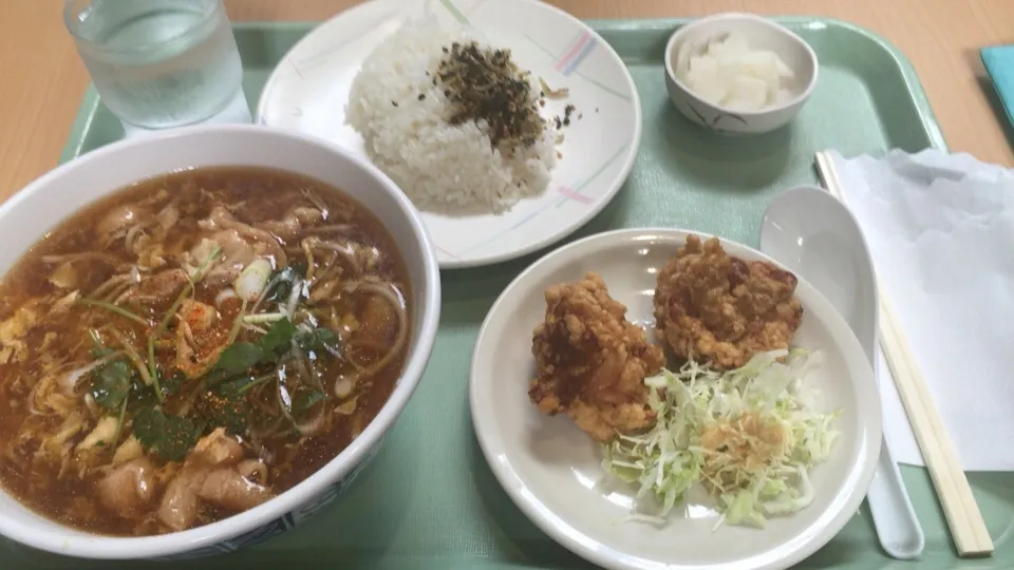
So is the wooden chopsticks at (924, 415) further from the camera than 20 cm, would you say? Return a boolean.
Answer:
True
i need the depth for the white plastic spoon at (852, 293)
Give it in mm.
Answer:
435 mm.
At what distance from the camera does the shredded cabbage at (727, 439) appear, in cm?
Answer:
38.8 cm.
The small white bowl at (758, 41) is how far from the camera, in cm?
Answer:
52.4 cm.
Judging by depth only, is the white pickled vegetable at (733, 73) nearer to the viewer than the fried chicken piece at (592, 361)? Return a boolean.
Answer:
False
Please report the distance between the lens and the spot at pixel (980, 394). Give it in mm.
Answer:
407 mm.
